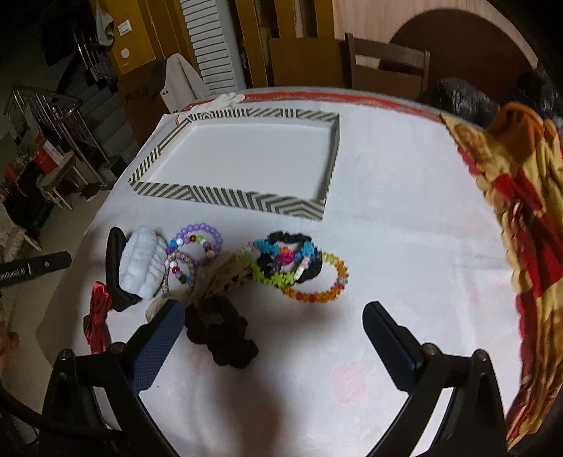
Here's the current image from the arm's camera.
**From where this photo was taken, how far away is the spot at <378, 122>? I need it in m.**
0.370

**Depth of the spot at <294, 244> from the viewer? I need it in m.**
0.235

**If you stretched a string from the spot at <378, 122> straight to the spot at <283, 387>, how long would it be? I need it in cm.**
48.9

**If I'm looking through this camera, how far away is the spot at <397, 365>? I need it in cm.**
6.5

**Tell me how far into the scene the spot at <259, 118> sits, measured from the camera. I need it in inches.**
15.0

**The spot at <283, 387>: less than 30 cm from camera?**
Yes

